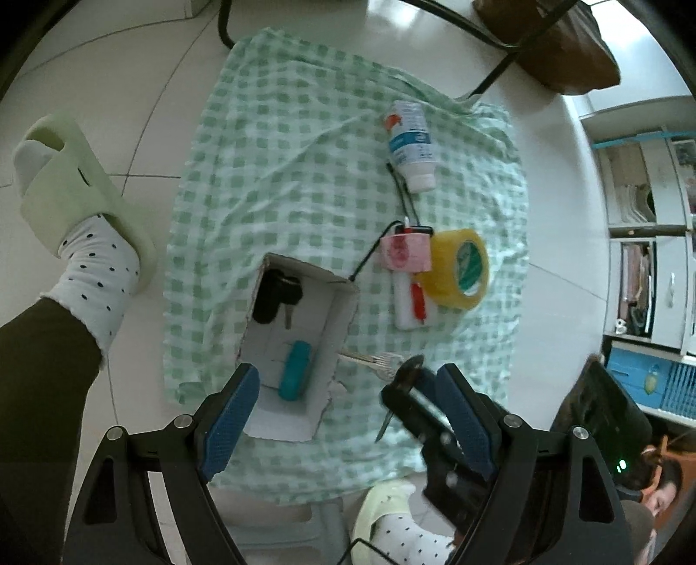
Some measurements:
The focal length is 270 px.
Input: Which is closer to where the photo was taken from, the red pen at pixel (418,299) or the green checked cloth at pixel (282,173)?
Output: the green checked cloth
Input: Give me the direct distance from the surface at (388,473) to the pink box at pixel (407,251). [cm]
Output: 37.4 centimeters
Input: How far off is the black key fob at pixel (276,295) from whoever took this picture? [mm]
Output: 308 millimeters
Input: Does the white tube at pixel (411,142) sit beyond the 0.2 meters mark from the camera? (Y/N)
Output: Y
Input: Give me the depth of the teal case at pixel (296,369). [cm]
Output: 31.2 centimeters
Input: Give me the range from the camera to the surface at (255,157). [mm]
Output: 293 millimeters
